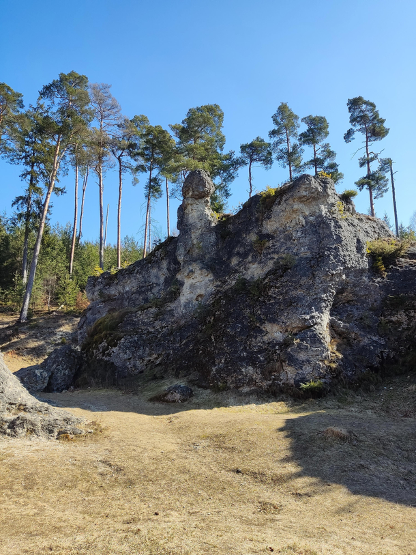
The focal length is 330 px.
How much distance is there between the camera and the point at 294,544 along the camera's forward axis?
345 cm

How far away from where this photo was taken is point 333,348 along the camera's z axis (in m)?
10.9

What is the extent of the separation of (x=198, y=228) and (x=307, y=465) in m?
12.3

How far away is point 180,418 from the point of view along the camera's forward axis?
30.0ft

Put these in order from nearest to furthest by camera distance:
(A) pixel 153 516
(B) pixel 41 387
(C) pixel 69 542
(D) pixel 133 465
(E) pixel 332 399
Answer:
(C) pixel 69 542 < (A) pixel 153 516 < (D) pixel 133 465 < (E) pixel 332 399 < (B) pixel 41 387

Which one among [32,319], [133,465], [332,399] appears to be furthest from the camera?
[32,319]

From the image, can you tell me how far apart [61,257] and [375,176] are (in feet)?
91.3

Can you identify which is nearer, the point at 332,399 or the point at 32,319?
the point at 332,399

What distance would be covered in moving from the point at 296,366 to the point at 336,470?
4.99 meters

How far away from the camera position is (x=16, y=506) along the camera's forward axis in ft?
13.0

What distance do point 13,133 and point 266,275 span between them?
2343 cm

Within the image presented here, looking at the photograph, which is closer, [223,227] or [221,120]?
[223,227]

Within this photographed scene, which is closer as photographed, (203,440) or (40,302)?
(203,440)

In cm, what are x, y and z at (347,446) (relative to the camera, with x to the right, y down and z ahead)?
(256, 310, 612)

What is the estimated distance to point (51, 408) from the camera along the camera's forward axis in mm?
7344

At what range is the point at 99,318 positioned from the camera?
1845cm

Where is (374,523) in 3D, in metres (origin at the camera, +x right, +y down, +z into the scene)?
(1.95, 2.88, 3.91)

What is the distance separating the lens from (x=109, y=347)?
1498 centimetres

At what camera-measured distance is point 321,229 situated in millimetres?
12867

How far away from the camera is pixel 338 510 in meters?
4.28

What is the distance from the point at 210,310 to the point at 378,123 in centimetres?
2325

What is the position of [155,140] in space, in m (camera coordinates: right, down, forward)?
(-4.08, -10.72, 26.09)

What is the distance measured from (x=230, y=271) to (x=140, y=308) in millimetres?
5046
